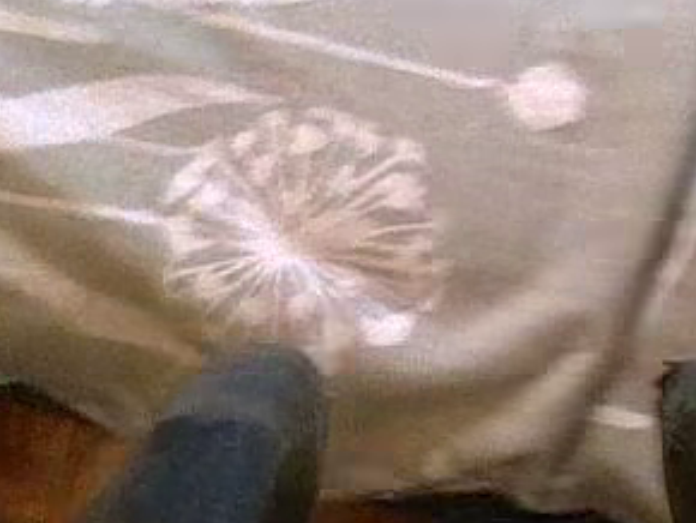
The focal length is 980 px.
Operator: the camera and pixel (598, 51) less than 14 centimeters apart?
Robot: no
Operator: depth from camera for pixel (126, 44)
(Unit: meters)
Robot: About 0.306 meters.
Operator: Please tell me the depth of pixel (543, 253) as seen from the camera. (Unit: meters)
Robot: The depth is 0.274 meters.
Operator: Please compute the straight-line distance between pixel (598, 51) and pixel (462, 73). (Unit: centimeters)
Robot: Roughly 4.1 centimeters in a straight line.
